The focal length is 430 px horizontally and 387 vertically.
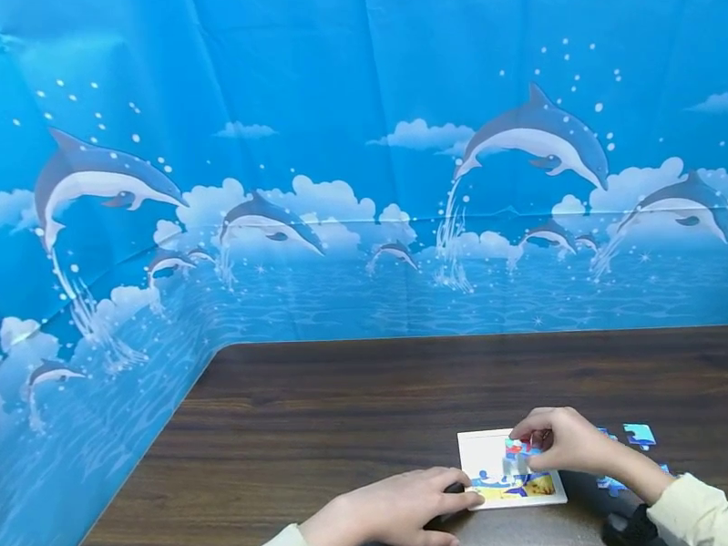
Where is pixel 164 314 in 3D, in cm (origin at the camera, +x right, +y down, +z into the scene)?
(-29.3, 7.1, 68.2)

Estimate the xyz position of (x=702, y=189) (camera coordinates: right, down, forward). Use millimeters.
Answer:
(441, -122, 518)

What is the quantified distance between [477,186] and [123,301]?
507 millimetres

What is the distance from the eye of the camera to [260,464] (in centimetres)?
56.6

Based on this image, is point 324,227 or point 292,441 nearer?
point 292,441

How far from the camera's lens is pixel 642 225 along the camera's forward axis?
0.56m

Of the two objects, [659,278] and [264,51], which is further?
[659,278]

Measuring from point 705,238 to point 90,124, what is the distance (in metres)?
0.81

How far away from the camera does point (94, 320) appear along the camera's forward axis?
0.58 m

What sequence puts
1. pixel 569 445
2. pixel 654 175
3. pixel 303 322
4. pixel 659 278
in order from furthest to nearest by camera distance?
pixel 303 322
pixel 659 278
pixel 654 175
pixel 569 445

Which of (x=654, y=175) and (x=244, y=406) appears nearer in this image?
(x=654, y=175)

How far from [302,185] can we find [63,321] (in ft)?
1.10

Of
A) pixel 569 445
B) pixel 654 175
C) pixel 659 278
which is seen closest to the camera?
pixel 569 445

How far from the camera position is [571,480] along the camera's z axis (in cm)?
44.9

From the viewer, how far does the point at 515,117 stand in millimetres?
523

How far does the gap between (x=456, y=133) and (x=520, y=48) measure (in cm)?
12.2

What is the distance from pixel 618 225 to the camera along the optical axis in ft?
1.85

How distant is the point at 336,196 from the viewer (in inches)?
24.57

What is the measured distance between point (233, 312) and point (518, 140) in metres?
0.56

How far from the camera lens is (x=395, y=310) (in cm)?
71.7

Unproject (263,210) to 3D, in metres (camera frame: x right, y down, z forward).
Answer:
(-0.144, -0.101, 0.658)

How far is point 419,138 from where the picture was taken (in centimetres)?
55.4

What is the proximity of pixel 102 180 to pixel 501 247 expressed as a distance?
1.744 feet
